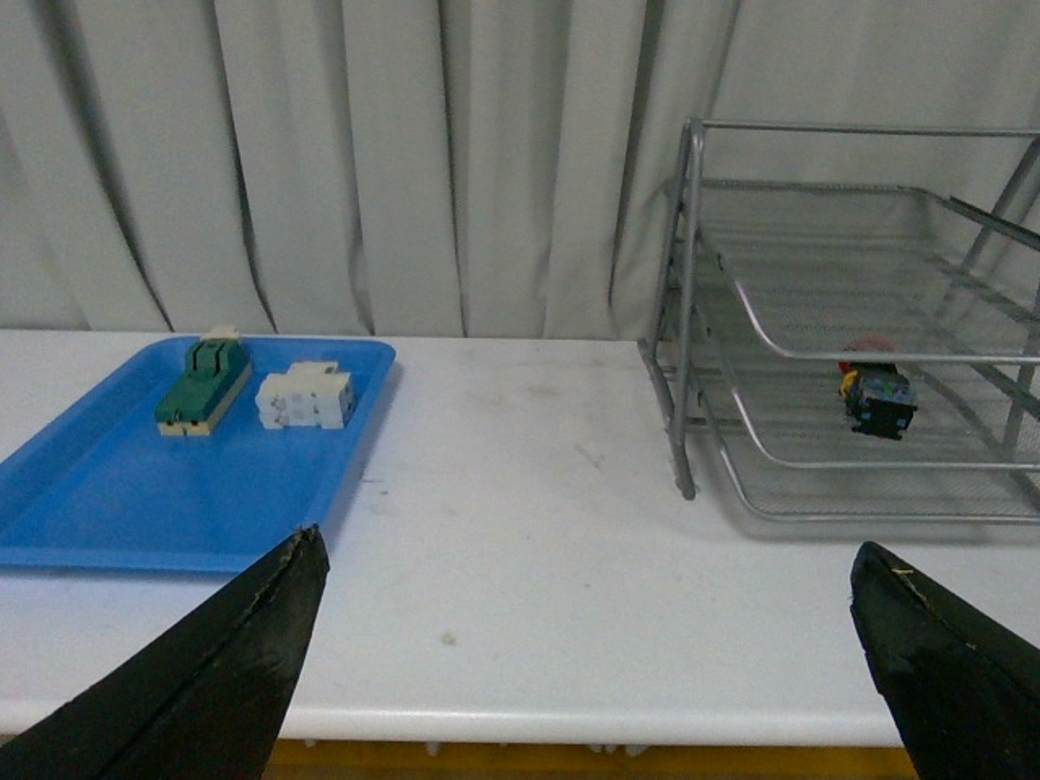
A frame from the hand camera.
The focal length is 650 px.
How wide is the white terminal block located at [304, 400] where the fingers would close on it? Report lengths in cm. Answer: 8.2 cm
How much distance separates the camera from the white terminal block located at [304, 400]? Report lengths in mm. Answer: 567 mm
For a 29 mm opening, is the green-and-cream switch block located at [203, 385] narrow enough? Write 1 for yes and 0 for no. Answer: 0
